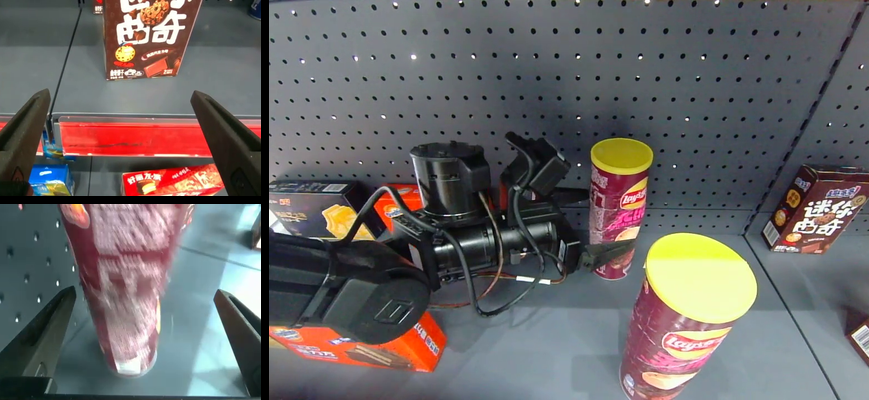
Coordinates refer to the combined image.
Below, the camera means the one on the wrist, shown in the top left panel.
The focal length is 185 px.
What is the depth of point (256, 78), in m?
0.23
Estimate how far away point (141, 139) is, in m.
0.20
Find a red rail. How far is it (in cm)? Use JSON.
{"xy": [126, 138], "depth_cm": 19.8}
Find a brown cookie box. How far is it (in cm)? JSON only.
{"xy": [152, 36], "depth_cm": 19.6}
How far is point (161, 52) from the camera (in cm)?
21.1
